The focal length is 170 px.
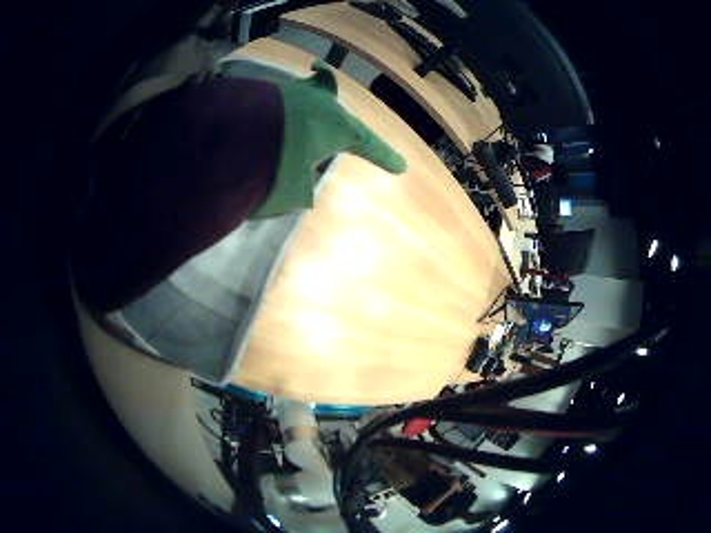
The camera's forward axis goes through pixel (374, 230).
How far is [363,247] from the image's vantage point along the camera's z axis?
0.350 meters

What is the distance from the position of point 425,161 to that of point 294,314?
0.493 metres

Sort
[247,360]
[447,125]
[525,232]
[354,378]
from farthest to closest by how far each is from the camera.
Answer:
[525,232], [447,125], [354,378], [247,360]

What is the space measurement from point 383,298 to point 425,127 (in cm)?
87.4

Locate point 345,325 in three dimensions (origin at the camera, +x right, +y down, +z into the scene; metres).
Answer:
(-0.060, 0.177, 0.335)

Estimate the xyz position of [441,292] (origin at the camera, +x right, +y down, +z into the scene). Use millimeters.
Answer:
(204, 149, 472)

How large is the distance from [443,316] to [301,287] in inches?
17.18

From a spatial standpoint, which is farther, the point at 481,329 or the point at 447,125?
the point at 481,329

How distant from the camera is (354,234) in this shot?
340mm

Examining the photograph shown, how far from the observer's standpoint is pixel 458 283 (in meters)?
0.515

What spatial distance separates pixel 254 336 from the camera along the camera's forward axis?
247 millimetres

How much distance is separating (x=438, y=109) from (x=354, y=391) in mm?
806

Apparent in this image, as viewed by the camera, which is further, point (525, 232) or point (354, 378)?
point (525, 232)

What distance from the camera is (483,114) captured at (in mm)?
508

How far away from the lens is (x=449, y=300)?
49.7cm

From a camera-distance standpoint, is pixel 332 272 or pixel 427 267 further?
pixel 427 267

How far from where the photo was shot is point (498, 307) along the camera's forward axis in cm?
83.0

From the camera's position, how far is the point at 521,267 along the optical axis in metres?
1.020

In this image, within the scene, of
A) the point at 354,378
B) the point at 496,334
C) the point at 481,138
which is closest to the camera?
the point at 354,378

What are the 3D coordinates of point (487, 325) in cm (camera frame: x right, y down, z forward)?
(64.9, 46.8, 76.6)

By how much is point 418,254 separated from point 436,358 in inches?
15.67

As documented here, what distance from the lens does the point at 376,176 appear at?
1.179 ft

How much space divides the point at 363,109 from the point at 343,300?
1.463 ft
